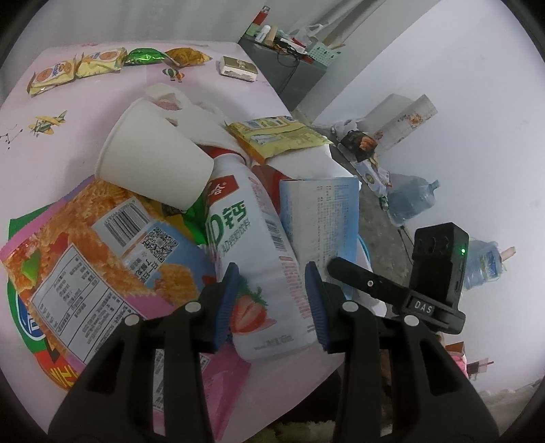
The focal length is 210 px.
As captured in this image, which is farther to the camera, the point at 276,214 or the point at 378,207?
the point at 378,207

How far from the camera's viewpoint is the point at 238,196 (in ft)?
0.503

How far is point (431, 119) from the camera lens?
43.87 inches

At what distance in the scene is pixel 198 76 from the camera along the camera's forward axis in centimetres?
29.3

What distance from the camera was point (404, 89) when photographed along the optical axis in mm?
1235

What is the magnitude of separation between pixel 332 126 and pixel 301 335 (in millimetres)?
1709

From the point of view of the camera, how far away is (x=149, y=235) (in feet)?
0.430

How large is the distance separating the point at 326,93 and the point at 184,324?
1.506 meters

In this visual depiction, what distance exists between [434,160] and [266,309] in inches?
67.83

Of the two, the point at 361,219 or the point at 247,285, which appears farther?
the point at 361,219

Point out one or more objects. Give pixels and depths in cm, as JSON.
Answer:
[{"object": "white strawberry-drink bottle", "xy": [259, 259], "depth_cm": 13.1}]

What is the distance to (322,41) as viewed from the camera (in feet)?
2.978

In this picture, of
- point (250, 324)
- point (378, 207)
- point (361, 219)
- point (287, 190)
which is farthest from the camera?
point (378, 207)

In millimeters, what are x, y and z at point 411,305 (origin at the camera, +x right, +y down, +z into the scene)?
(106, 68, 125)

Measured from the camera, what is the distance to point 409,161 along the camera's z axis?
1.370m

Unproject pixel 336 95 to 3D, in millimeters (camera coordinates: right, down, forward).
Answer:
(417, -809, 1183)

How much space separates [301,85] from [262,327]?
52.41 inches

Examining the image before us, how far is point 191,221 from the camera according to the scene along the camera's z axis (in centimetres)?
16.3
